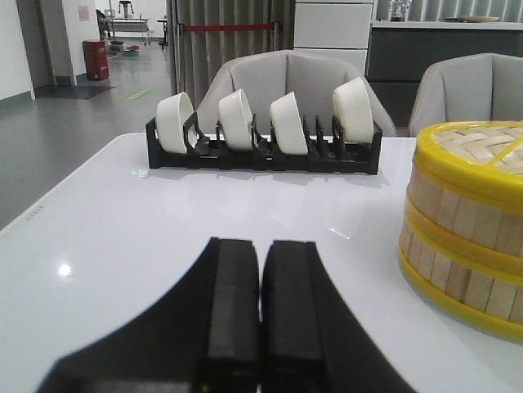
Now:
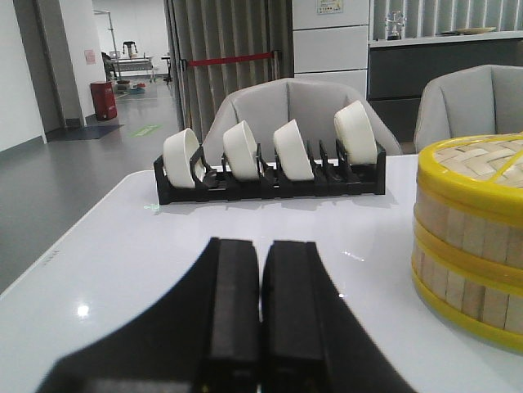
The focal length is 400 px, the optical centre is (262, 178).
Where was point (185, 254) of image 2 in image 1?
[173, 219]
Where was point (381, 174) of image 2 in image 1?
[375, 154]
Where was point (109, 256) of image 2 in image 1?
[95, 216]
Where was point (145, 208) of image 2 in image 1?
[133, 173]
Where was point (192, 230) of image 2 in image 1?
[181, 196]
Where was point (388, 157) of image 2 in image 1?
[383, 138]
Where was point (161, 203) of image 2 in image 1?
[151, 167]
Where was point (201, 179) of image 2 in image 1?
[193, 146]
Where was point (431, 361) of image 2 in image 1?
[412, 338]
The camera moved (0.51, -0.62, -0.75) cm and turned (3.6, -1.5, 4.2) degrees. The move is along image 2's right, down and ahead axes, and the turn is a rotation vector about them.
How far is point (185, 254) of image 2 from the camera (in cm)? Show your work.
In image 1: (173, 219)
Lens distortion: small
Without the rotation = (173, 219) rotated by (-3.6, 1.5, -4.2) degrees = (187, 250)
Parallax in y = 250 - 254 = -4 px, too small to triangulate
Estimated depth ≈ 55.1 cm
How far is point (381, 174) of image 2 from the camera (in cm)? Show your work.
In image 1: (375, 154)
Lens distortion: small
Without the rotation = (375, 154) rotated by (-3.6, 1.5, -4.2) degrees = (385, 170)
Parallax in x = 385 - 381 = 4 px, too small to triangulate
Estimated depth ≈ 69.7 cm
